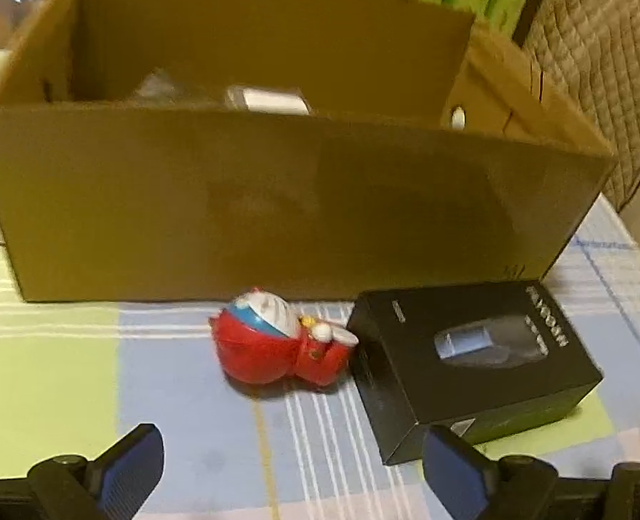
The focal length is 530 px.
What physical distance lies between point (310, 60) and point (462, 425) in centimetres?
31.0

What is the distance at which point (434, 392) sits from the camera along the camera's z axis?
0.23 m

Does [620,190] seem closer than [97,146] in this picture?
No

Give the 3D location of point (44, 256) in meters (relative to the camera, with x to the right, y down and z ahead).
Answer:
(-0.140, -0.004, 0.245)

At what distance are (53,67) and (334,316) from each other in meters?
0.23

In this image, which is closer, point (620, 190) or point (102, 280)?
point (102, 280)

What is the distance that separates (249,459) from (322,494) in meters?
0.04

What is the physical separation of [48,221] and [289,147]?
119mm

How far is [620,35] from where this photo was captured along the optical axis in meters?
0.72

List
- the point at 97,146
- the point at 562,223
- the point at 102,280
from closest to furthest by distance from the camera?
the point at 97,146 → the point at 102,280 → the point at 562,223

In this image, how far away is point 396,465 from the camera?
0.25 metres

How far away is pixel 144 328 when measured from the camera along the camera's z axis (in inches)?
10.83

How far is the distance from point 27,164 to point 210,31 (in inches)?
8.91

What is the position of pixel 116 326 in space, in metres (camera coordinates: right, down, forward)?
(-0.110, 0.035, 0.272)

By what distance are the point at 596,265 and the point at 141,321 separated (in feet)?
1.18

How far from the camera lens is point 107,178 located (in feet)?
0.72

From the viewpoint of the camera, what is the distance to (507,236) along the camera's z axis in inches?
11.75

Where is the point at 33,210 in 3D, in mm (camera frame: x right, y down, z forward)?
(-133, -25, 222)

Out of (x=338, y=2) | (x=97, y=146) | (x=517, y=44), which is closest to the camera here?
(x=97, y=146)

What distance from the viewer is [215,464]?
231 mm

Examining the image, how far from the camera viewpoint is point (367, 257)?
11.38 inches

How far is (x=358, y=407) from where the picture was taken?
0.27 m

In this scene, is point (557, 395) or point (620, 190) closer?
point (557, 395)
